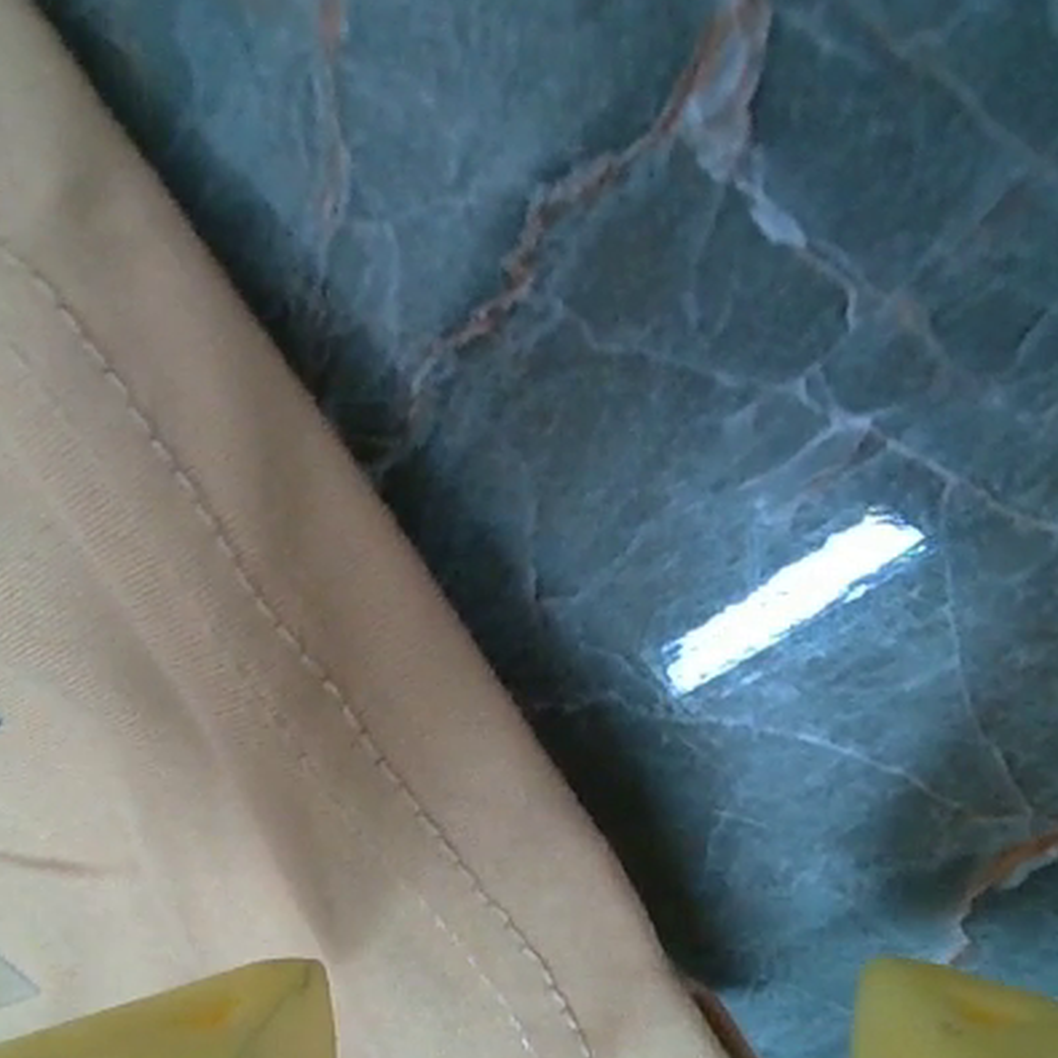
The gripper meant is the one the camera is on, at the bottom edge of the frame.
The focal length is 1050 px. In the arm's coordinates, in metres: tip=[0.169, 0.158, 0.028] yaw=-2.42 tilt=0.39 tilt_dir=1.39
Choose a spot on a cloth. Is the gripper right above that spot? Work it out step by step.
Cloth: pixel (108, 708)
Where the gripper would land: (608, 956)
Gap right in the image ≈ -0.055 m
Gap up in the image ≈ 0.011 m
Image right, in the arm's axes = (cos(yaw), sin(yaw)) = (cos(-2.42), sin(-2.42)) = (-0.751, -0.661)
Image up, in the arm's axes = (-sin(yaw), cos(yaw)) = (0.661, -0.751)
Move = gap right × image right + gap up × image up = -0.055 × (-0.751, -0.661) + 0.011 × (0.661, -0.751) = (0.049, 0.028) m
Target = tip + move = (0.169, 0.158) + (0.049, 0.028) = (0.218, 0.186) m
Distance to move = √(0.049² + 0.028²) = 0.056 m
Lined up (within 0.02 m)? 0.056 ≥ 0.02, so no
